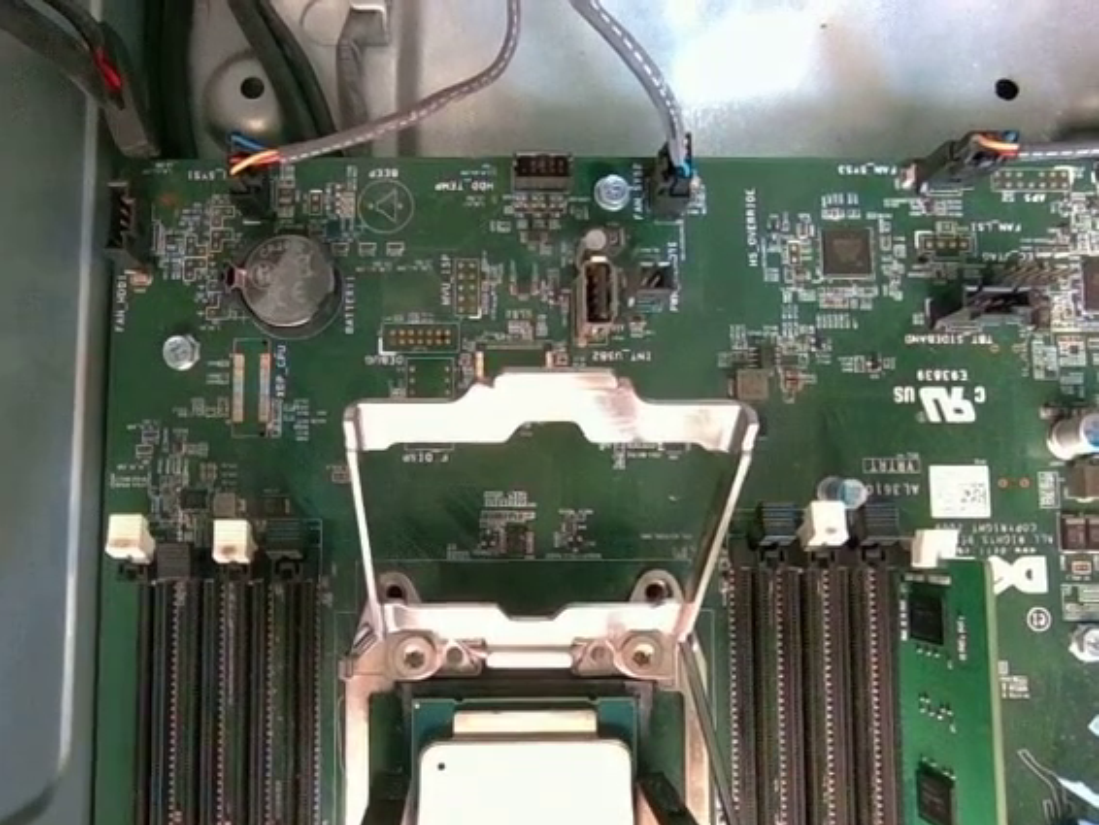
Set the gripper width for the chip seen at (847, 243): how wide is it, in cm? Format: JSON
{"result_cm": 1.1}
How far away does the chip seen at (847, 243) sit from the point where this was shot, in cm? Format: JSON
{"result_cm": 16.8}
